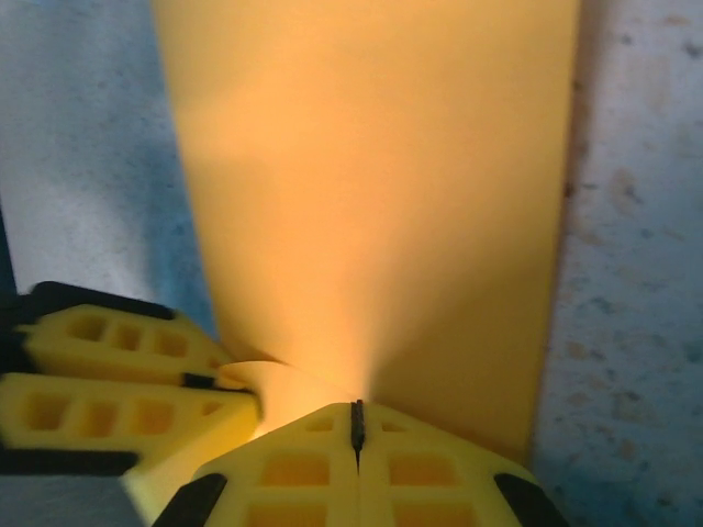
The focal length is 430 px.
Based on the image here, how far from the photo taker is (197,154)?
0.435 ft

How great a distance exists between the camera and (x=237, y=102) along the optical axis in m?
0.110

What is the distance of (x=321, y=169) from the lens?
0.094 meters

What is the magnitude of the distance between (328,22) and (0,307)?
112 mm

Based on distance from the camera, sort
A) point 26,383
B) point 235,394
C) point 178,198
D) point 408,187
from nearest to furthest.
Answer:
point 408,187 < point 26,383 < point 235,394 < point 178,198

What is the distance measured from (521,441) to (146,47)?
0.548 ft

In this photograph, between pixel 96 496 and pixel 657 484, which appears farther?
pixel 96 496

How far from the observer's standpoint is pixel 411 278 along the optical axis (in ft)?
0.268

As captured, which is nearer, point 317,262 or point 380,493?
point 380,493

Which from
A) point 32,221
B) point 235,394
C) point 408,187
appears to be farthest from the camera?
point 32,221

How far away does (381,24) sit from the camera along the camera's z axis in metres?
0.074

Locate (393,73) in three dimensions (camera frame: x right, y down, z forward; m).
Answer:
(0.007, -0.034, 0.075)

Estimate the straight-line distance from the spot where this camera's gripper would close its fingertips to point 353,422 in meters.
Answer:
0.015

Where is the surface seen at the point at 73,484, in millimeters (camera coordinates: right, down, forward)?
(-59, 46, 89)

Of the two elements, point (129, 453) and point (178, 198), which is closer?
point (129, 453)

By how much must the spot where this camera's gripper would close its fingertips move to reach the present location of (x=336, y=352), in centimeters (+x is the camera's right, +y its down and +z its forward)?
(-0.5, -1.5, 0.8)

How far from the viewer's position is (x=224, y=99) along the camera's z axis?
11.4 cm

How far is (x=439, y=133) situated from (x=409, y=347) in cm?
4.1

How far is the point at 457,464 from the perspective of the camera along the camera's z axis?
0.215ft

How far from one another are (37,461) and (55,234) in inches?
11.36

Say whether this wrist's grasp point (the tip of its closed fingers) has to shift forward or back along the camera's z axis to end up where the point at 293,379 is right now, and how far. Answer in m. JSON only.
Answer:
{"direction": "forward", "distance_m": 0.022}

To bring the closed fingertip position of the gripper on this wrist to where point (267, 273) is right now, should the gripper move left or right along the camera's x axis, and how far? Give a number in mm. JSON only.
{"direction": "left", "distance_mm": 25}

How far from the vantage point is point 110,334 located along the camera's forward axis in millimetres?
122

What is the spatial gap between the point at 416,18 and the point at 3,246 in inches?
25.51

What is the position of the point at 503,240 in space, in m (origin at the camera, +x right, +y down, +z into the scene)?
(0.024, -0.004, 0.067)

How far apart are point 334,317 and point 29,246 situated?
453mm

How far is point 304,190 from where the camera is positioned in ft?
0.325
